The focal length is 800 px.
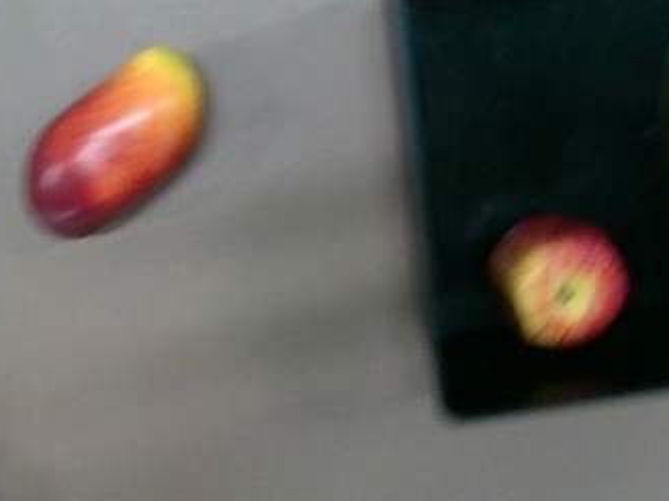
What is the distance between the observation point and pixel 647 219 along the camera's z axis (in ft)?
1.678

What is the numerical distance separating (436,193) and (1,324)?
285mm

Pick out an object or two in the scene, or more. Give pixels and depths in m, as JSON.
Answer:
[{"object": "tray", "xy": [534, 76], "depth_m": 0.479}]

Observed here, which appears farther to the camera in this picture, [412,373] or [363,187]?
[412,373]

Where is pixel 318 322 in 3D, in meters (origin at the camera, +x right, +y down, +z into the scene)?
(-0.011, 0.046, 0.507)

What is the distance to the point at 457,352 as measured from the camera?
1.619ft

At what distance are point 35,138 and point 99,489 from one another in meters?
0.240

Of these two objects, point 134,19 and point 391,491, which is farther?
point 391,491

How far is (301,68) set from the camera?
46.4 cm

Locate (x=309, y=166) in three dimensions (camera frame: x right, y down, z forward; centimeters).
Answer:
(-1.5, -5.0, 48.0)

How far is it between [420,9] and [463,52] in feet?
0.116

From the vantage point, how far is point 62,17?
0.442 m

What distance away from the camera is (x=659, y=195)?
1.668ft

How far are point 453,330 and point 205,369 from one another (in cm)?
16.2

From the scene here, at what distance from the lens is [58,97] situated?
453 millimetres

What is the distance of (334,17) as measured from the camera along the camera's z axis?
459 millimetres

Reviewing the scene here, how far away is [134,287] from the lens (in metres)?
0.488

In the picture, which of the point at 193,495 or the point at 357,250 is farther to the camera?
the point at 193,495
